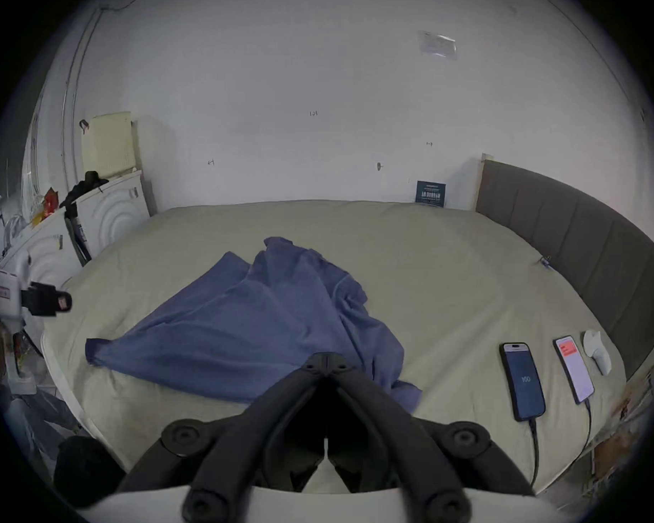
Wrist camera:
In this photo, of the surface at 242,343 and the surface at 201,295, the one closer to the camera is the surface at 242,343.
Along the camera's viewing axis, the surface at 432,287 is 39.3 centimeters out.
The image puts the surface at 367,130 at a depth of 88.1 centimeters.
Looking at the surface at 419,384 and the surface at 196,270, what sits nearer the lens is the surface at 419,384.
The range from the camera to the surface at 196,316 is 31.8 centimeters.
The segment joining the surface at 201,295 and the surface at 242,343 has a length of 17.2 centimeters.
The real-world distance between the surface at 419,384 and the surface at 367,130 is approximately 106.1 centimeters.
